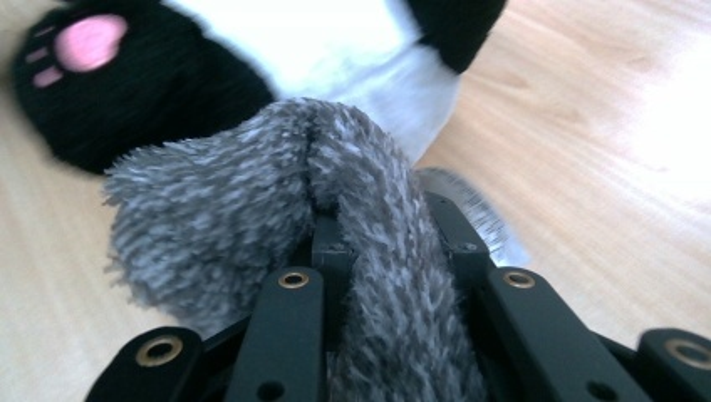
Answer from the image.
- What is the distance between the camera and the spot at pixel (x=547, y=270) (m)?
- 0.167 metres or so.
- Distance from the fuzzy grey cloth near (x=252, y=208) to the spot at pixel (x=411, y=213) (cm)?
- Roughly 4.1 centimetres.
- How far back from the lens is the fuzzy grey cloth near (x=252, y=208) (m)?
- Estimated at 0.093 metres.
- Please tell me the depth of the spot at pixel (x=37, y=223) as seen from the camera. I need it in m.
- It's about 0.206 metres away.
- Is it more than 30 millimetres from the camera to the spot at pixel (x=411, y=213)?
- Yes
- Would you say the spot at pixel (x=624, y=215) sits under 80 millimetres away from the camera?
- No
